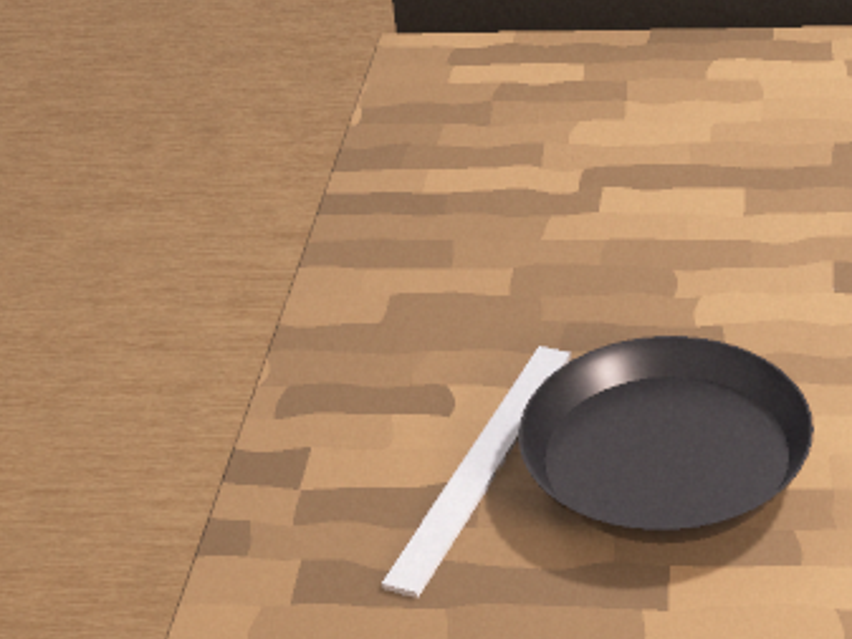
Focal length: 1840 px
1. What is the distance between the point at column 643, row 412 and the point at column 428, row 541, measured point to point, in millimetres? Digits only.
123
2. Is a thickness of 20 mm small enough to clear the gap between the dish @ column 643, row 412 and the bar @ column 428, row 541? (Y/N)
N
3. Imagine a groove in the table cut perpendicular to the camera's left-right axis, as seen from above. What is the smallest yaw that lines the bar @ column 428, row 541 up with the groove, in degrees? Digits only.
31
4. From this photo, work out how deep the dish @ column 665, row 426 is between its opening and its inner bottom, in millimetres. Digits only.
16
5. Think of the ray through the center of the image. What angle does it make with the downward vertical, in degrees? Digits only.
53
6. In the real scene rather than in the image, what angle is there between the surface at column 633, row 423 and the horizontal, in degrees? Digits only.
0
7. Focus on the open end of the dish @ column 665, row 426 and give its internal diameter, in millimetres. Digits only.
130
